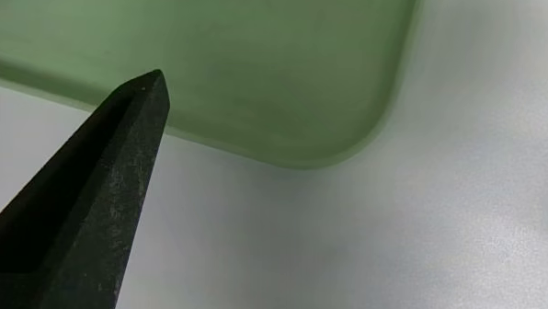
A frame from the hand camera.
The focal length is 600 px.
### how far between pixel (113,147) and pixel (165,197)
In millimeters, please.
144 millimeters

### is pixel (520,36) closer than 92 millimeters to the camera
no

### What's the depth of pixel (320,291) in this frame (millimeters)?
231 millimeters

